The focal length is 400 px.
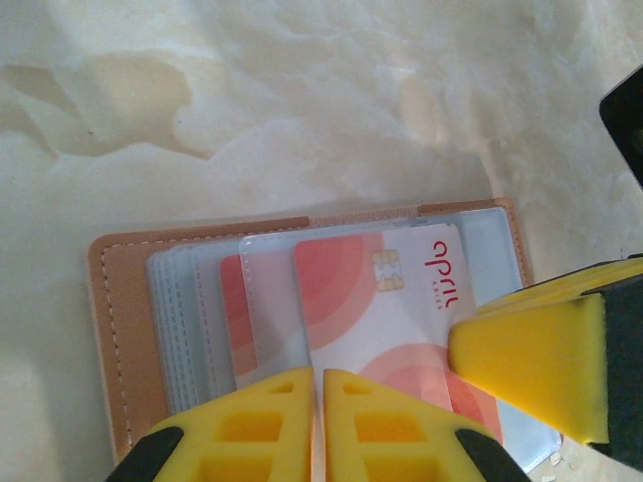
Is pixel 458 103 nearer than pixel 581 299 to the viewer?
No

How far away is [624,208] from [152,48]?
0.275 m

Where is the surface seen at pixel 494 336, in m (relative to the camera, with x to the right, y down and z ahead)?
(0.048, 0.025, 0.105)

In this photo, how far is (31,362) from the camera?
0.260 ft

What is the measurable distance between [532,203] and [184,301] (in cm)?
16.9

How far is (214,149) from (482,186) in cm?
11.6

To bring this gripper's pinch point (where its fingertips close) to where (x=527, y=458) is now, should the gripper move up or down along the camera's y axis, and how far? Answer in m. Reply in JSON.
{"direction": "down", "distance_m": 0.041}

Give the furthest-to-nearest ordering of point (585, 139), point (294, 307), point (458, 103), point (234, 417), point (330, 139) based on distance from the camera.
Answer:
1. point (585, 139)
2. point (458, 103)
3. point (330, 139)
4. point (294, 307)
5. point (234, 417)

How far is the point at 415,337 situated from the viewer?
113 mm

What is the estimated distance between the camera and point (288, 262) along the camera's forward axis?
10.0 centimetres

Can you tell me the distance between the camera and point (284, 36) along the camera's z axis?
12.4 centimetres

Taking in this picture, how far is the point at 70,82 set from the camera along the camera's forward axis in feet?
0.296

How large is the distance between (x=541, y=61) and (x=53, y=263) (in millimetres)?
243

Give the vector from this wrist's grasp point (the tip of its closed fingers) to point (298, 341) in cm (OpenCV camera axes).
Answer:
(-0.5, -1.0, 0.4)

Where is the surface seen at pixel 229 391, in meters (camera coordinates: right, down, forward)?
(-0.020, 0.034, 0.090)

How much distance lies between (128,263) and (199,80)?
5.3cm

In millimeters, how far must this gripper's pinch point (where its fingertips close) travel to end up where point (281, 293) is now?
24

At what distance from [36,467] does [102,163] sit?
0.213ft

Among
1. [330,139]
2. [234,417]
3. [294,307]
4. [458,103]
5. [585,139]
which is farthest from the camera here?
[585,139]

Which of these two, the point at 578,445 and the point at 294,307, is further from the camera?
the point at 578,445

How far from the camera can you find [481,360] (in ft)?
0.355

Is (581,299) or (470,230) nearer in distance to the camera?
(581,299)

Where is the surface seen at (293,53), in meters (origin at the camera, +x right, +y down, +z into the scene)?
(-0.007, -0.061, 0.125)

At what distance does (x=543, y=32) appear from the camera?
218 millimetres

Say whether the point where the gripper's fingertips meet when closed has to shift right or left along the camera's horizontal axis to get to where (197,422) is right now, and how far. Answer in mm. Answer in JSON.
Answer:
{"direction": "left", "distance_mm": 21}

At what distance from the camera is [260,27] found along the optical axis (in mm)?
120

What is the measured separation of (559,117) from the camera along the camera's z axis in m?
0.214
